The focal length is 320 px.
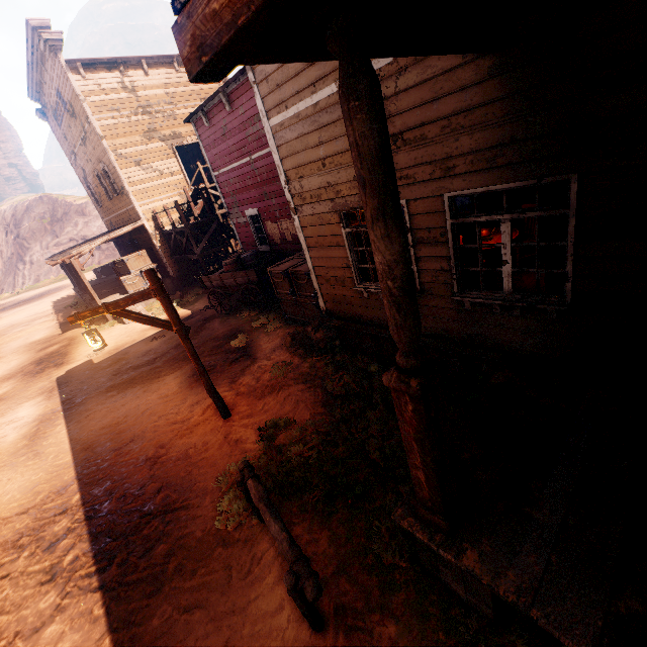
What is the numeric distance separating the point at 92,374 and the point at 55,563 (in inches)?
303

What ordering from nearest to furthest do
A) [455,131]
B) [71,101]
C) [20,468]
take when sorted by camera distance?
1. [455,131]
2. [20,468]
3. [71,101]

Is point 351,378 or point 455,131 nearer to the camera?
point 455,131

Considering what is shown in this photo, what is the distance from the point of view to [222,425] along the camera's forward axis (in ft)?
22.2

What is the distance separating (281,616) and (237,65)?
482 centimetres

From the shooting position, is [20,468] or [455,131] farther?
[20,468]

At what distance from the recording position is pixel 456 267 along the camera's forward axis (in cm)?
463

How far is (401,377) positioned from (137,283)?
18.7m

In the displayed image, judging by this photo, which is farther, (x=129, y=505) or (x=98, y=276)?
(x=98, y=276)

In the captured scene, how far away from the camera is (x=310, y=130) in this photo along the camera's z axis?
5.27 m

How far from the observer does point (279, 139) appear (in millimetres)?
5875

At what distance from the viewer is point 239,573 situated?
13.3ft

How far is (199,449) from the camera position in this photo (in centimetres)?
631

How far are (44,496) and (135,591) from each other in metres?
3.71

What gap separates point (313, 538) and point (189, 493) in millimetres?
2456

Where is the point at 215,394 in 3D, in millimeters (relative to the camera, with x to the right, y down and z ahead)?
(-2202, 1458, 6617)

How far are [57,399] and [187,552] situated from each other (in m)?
8.73

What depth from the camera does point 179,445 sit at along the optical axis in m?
6.58

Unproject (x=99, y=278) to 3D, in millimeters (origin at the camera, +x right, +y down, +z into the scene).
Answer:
(-18743, -3766, 27078)

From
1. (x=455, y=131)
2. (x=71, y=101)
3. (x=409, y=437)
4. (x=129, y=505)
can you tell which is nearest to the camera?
(x=409, y=437)

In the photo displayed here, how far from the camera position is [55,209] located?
55.1 m

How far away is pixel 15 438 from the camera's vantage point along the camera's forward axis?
880 centimetres

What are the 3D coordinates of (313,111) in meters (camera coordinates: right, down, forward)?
(-0.15, -3.31, 5.05)
